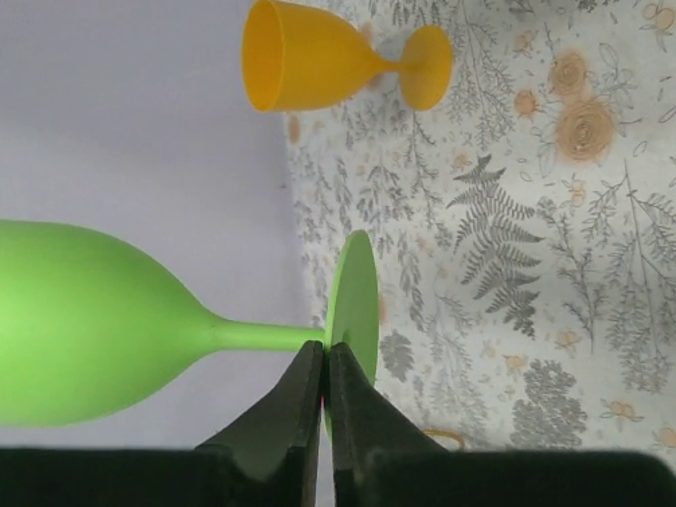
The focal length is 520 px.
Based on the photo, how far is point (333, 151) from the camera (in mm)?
660

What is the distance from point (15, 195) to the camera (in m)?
0.616

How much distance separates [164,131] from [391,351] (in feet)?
1.372

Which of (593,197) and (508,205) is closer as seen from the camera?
(593,197)

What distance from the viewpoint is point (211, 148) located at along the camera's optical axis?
74.0cm

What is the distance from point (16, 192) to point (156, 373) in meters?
0.554

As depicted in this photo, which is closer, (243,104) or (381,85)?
(381,85)

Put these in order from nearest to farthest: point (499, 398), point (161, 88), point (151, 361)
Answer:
point (151, 361) → point (499, 398) → point (161, 88)

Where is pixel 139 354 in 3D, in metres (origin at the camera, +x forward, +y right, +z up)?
(0.172, -0.066, -0.034)

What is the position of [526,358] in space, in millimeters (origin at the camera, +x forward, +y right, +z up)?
(430, 157, -88)

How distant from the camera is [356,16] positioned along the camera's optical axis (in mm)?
586

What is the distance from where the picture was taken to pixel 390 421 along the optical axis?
3.40 inches

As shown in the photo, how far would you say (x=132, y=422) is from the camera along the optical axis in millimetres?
658

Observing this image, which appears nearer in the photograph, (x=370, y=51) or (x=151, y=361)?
(x=151, y=361)

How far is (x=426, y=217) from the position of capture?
1.710 feet

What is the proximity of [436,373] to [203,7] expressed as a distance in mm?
592

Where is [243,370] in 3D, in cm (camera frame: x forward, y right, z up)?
(73.7, -13.4, -16.7)

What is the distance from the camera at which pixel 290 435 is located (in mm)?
81

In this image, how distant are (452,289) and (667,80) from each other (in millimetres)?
247

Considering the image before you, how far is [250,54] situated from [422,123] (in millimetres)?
173

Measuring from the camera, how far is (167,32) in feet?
2.370

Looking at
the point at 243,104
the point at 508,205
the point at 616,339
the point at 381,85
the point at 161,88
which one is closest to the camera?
the point at 616,339

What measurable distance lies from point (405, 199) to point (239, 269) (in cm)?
30.0
